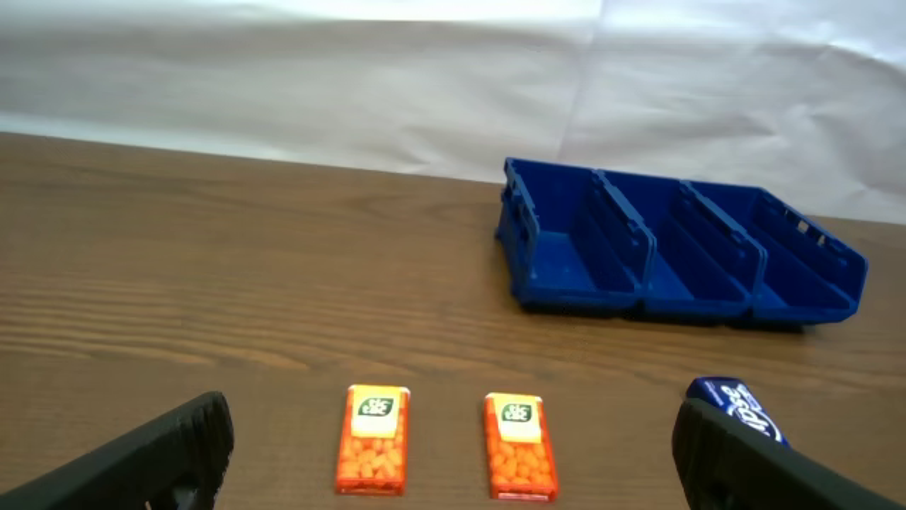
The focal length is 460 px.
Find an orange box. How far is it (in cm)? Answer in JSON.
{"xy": [520, 454], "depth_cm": 26.6}
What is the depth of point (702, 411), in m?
0.084
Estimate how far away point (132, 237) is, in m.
0.413
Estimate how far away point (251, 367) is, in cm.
30.7
